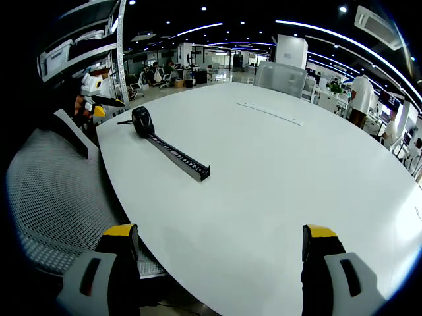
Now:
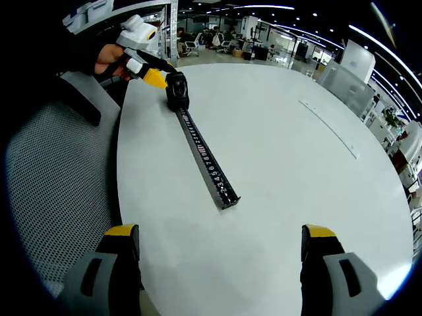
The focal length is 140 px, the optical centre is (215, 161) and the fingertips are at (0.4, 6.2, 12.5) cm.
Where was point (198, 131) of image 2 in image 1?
[167, 144]
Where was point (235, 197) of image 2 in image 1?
[206, 169]
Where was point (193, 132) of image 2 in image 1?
[164, 145]
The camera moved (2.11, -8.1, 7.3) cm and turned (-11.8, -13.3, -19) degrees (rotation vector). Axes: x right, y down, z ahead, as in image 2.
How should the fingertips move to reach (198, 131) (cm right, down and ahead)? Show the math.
In image 1: (167, 144)
Lens distortion: too large to triangulate
Depth ≈ 25.9 cm
Right of the camera ≈ -3.3 cm
Down from the camera ≈ -5.7 cm
Offset = (right, down, depth) − fingertips = (-3.3, -5.7, 25.9) − (0.4, 6.2, 12.5) = (-3.7, -11.9, 13.4) cm
Would closing now pinch that exact spot? no
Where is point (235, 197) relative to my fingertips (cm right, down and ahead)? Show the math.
In image 1: (206, 169)
Lens distortion: small
Corrected for the turn = (206, 169) rotated by (11.8, 13.3, 19) degrees = (241, 142)
Disparity in y = 142 − 197 = -55 px
Pixels from centre = 142 − 161 = -19 px
Depth = (focal length × move down − pixels from centre × move ahead) ÷ disparity = (140 × (-8.1) − (-19) × 7.3) ÷ (-55) = (-1134 − (-138.7)) ÷ (-55) = -995.3 ÷ (-55) = 18.1 cm
Right of the camera = (x − centre x) × depth ÷ focal length = (235 − 215) × 18.1 ÷ 140 = 2.6 cm
Down from the camera = (y − centre y) × depth ÷ focal length = (197 − 161) × 18.1 ÷ 140 = 4.7 cm
Offset = (right, down, depth) − fingertips = (2.6, 4.7, 18.1) − (0.4, 6.2, 12.5) = (2.2, -1.5, 5.6) cm
Would closing now pinch that exact spot? no
